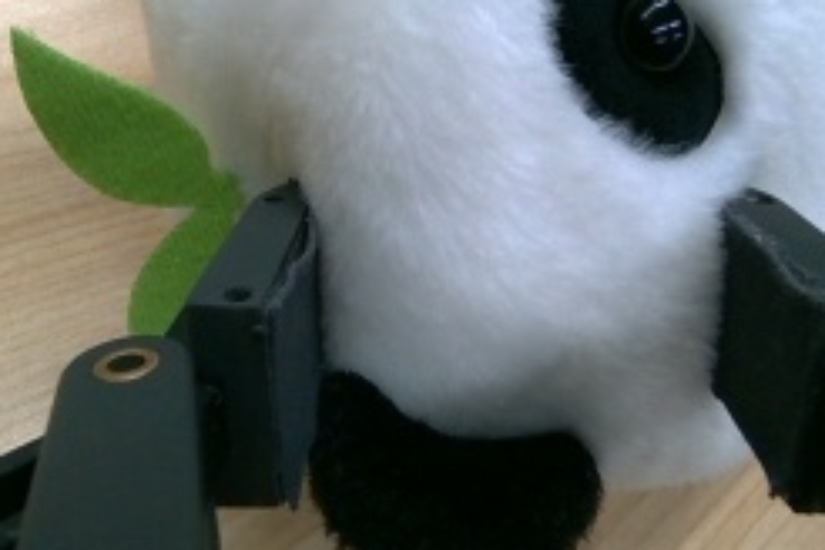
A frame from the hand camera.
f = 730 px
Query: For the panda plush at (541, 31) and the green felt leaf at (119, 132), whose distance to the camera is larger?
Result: the green felt leaf
